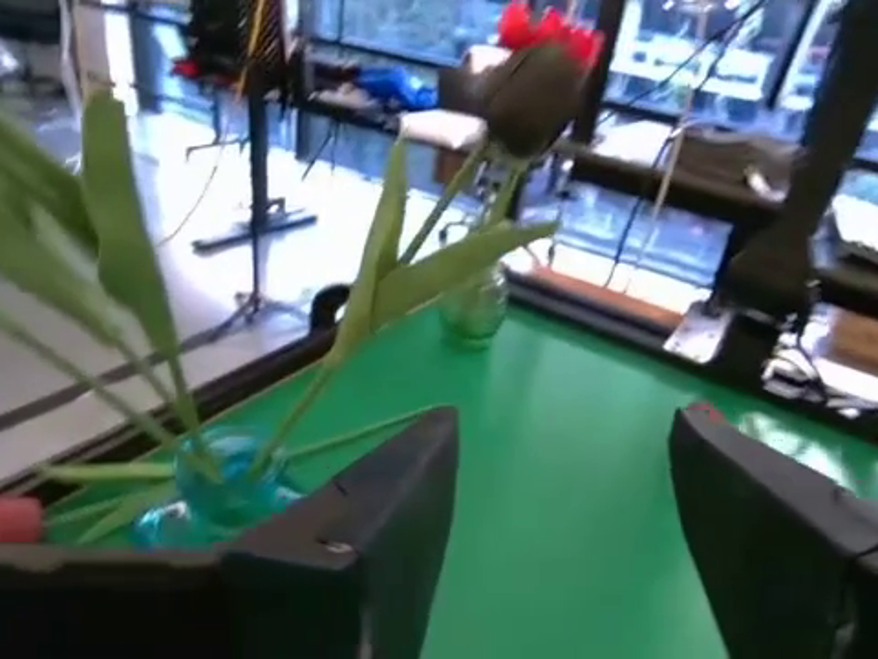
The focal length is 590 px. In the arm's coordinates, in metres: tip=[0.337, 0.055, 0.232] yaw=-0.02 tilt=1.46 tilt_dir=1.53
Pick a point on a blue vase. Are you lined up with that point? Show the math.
Blue vase: at (225, 506)
Going straight down, the gripper lands: below the image
Error right in the image ≈ -0.110 m
Error up in the image ≈ 0.103 m
Image right, in the arm's axes = (cos(yaw), sin(yaw)) = (cos(-0.02), sin(-0.02)) = (1.000, -0.020)
Image up, in the arm's axes = (-sin(yaw), cos(yaw)) = (0.020, 1.000)
Move = error right * image right + error up * image up = -0.110 * (1.000, -0.020) + 0.103 * (0.020, 1.000) = (-0.108, 0.105) m
Goal = tip + move = (0.337, 0.055) + (-0.108, 0.105) = (0.229, 0.160) m
Distance to move = sqrt((-0.108)^2 + 0.105^2) = 0.151 m
Lined up (within 0.02 m)? 0.151 >= 0.02, so no
